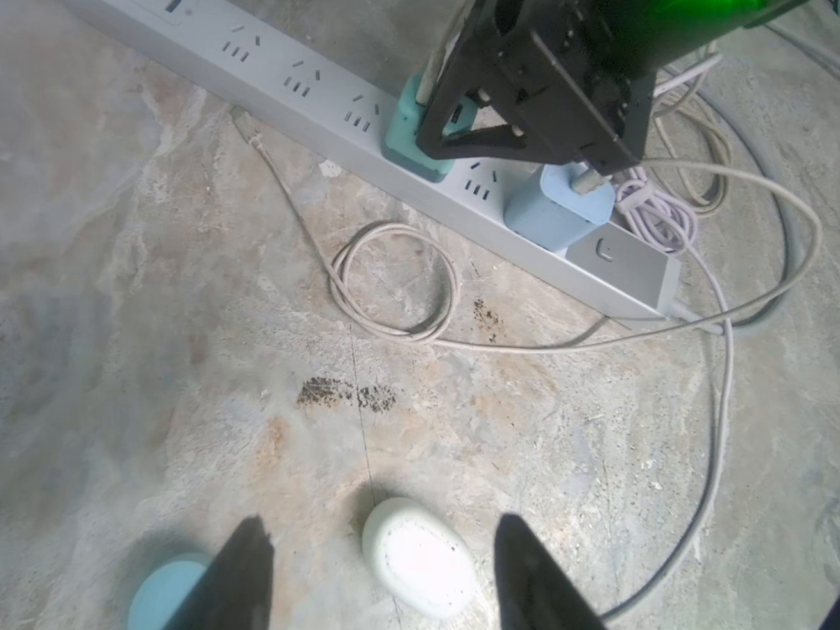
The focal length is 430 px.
- Quick one: lateral offset from the jaws to the blue case @ <165, 594>? No need to be exact.
- Left: 94 mm
- Quick one: lateral offset from the jaws to the light blue charger? No need to be exact.
- Right: 96 mm
- Quick one: lateral offset from the jaws to the white case @ <418, 557>? No need to be exact.
- Right: 18 mm
- For the gripper to line up with the light blue charger, what vertical move in the gripper's frame is needed? No need to be exact.
- Up: 13 mm
- From where this photo was taken, how far away is the blue case @ <165, 594>? No need to be exact.
- 188 mm
- Given the gripper's current pointing direction, how far ahead of the fingertips is the light blue charger? No need to be exact.
- 169 mm
